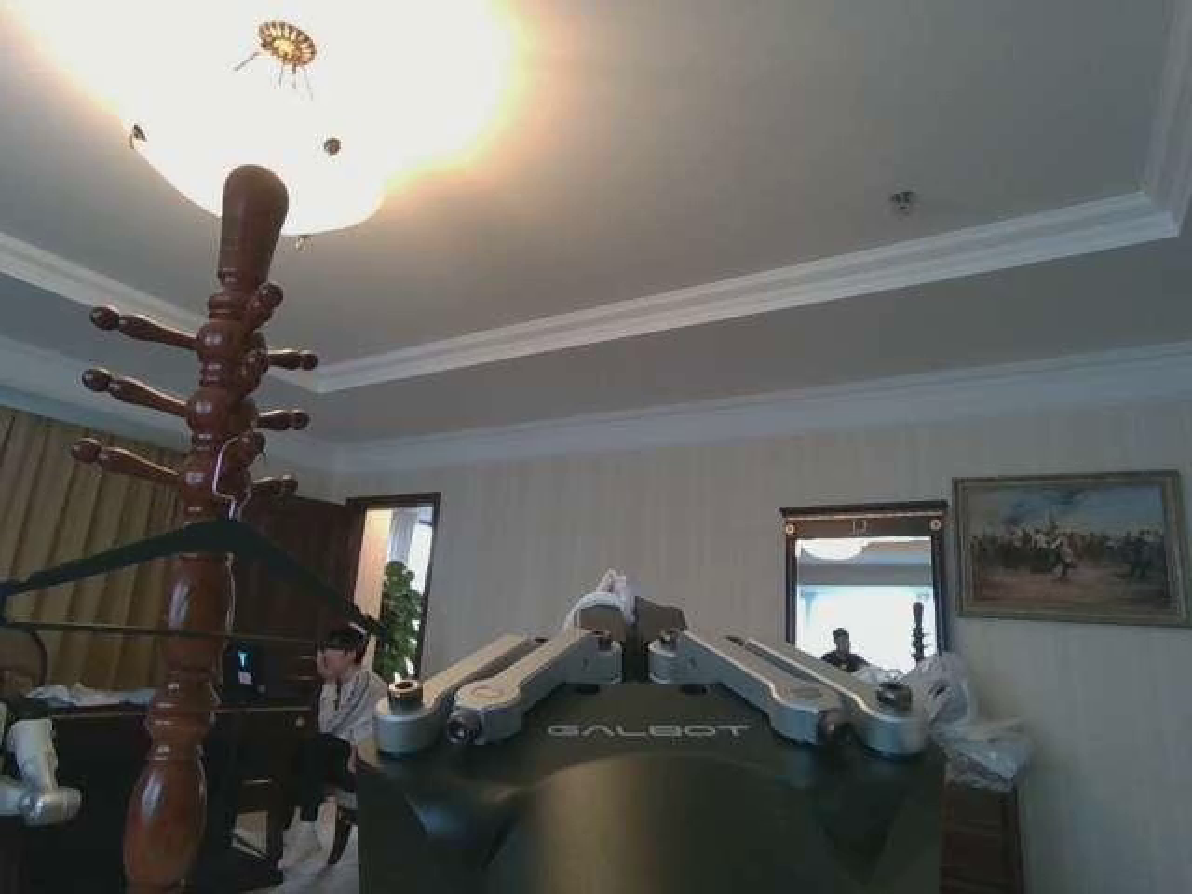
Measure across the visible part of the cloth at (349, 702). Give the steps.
Physical span ≈ 34.0 cm
Edge pixels: (337, 736), (363, 668)
Apparent span = √((363 − 337)² + (736 − 668)²) = 73 px
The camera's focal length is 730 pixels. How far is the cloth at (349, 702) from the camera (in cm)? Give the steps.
Distance from the camera = focal length × physical span / apparent span = 730 × 34.0 / 73 = 340.0 cm
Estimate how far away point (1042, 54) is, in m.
1.758
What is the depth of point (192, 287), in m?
3.342
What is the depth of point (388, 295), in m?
3.297
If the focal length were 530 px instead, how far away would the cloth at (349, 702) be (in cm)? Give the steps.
Distance from the camera = focal length × physical span / apparent span = 530 × 34.0 / 73 = 246.8 cm
